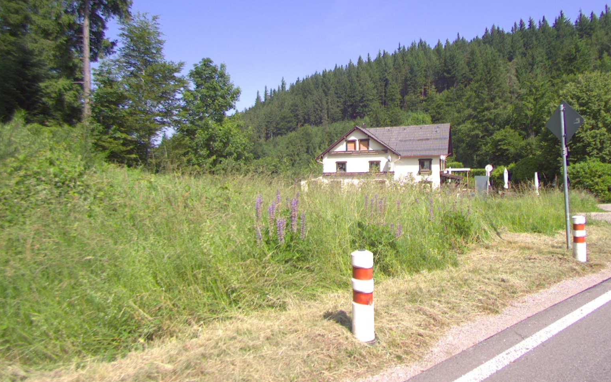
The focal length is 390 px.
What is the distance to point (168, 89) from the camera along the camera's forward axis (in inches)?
1089

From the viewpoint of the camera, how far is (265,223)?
551 cm

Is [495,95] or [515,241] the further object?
[495,95]

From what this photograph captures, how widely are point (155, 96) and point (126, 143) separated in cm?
427

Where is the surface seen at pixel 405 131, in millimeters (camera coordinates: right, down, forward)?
(12827, -7380, 49509)

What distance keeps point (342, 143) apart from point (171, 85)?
88.5 ft

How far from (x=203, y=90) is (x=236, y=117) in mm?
4128

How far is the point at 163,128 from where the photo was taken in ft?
88.1

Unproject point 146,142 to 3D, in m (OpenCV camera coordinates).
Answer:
(-10.14, -3.02, 25.84)

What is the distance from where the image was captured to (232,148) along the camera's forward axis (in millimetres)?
32849

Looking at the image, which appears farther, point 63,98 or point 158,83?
point 158,83

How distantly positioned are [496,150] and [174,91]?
53.2 m

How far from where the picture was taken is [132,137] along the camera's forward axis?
82.7 ft

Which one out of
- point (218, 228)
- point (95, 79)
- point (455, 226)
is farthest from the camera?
point (95, 79)

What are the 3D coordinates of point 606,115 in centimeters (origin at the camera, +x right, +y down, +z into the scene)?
(2867, -691, 3547)

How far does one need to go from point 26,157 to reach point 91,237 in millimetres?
2631

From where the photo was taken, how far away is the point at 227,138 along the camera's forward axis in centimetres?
3350

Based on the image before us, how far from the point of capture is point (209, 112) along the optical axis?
34144 millimetres

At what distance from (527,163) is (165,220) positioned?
47331mm

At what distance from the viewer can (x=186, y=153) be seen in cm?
3580

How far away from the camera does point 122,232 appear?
5.65 m

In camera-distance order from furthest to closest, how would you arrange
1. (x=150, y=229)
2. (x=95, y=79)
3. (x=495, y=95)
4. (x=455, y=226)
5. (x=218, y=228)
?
(x=495, y=95) > (x=95, y=79) > (x=455, y=226) > (x=218, y=228) > (x=150, y=229)
